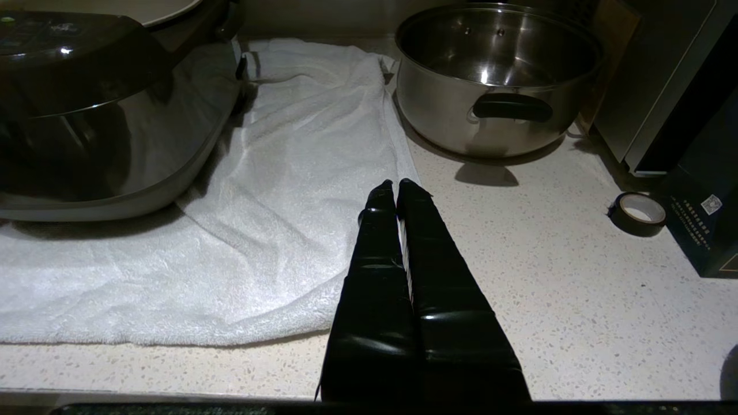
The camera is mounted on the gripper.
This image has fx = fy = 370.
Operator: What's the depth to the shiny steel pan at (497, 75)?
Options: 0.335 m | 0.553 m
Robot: 0.553 m
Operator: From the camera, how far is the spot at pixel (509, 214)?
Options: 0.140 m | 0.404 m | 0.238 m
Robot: 0.404 m
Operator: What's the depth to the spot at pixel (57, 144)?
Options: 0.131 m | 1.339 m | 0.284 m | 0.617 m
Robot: 0.284 m
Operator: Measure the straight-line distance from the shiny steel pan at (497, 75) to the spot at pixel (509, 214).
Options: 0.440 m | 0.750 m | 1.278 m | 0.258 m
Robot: 0.258 m
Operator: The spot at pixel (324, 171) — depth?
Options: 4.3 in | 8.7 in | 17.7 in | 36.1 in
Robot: 17.7 in
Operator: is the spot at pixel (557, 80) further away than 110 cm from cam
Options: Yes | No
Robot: No
